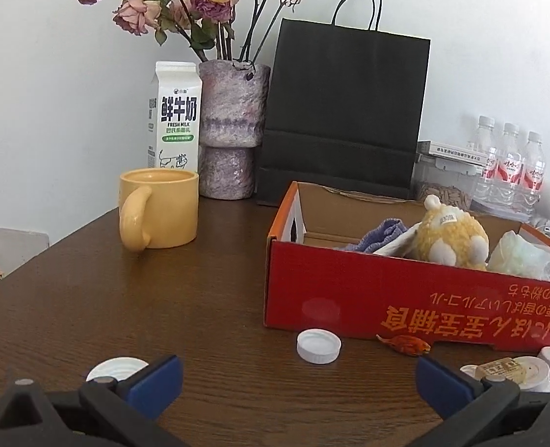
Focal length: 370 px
Of the two, point (105, 28) and point (518, 311), the one nearest the camera is point (518, 311).
From where the picture was taken, point (124, 305) is about 27.8 centimeters away.
Comparing how far point (273, 337) and point (94, 186) are from the camera, the nearer is point (273, 337).
Between point (15, 397) and point (91, 93), the one that comes first in depth is point (15, 397).
